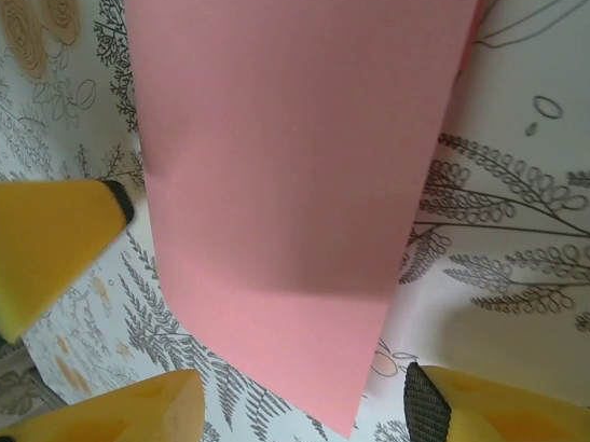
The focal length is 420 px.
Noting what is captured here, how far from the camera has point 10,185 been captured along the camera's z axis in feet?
0.303

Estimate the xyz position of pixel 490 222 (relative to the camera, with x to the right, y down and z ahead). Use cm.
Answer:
(3.6, 0.0, 7.7)

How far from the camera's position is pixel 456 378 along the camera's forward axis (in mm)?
80

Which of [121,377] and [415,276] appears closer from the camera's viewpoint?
[415,276]

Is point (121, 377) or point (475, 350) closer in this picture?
point (475, 350)

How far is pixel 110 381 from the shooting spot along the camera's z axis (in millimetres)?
303

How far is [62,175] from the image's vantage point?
0.206 metres

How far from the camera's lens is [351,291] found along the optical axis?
0.329ft

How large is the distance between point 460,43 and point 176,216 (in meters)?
0.094

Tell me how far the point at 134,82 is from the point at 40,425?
9.6cm

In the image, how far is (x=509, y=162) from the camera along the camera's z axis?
70 millimetres

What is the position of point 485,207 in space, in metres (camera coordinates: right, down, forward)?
(0.035, -0.002, 0.076)

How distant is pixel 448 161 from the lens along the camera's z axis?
77 mm

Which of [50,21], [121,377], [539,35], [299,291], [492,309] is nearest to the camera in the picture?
[539,35]

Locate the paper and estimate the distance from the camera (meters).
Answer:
(288, 161), 0.096 meters

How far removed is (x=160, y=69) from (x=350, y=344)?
0.284 ft

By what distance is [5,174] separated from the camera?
0.884ft

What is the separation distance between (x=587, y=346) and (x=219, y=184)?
8.8 cm
